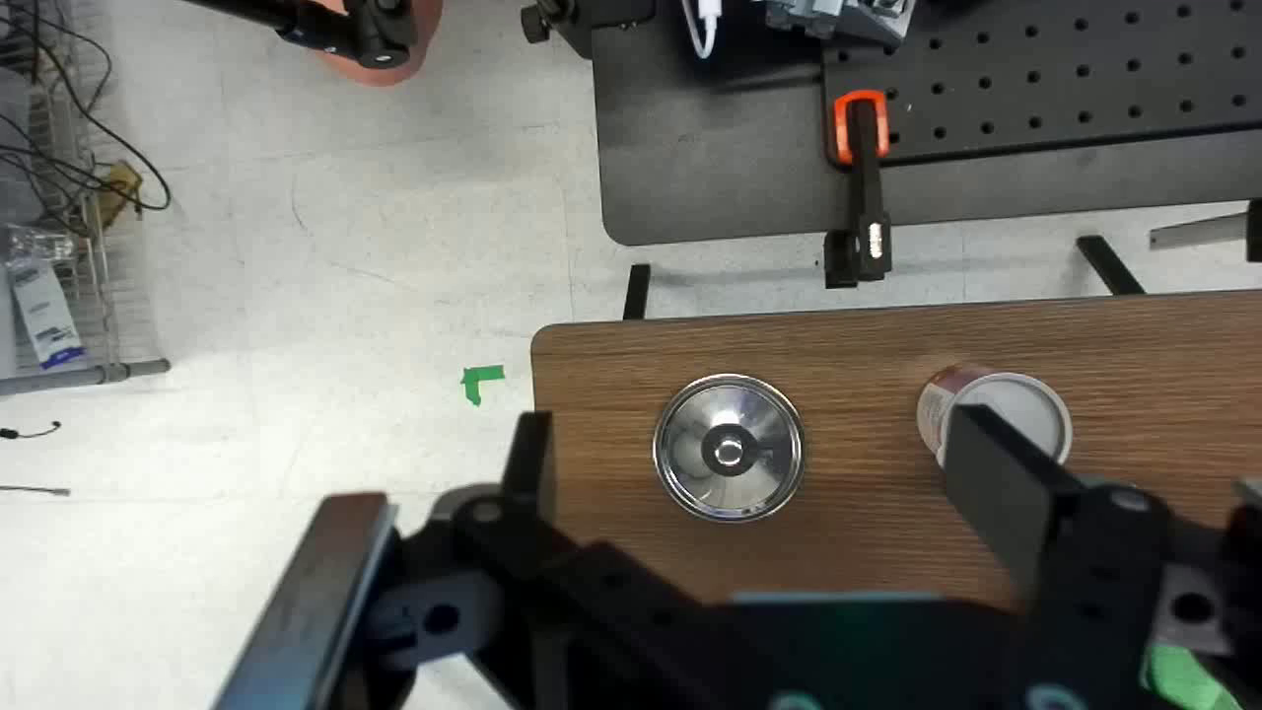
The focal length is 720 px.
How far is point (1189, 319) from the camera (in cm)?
42.8
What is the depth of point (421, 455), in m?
1.371
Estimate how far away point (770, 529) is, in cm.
48.3
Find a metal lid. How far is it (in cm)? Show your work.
Location: (730, 457)
Edge pixels: (654, 447), (803, 447)
Apparent size = 803 − 654 = 149 px
Actual size ≈ 9.9 cm
Distance = focal length × actual size ÷ apparent size = 720 × 9.9 ÷ 149 = 47.8 cm
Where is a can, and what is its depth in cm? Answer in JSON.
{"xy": [1018, 395], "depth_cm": 39.3}
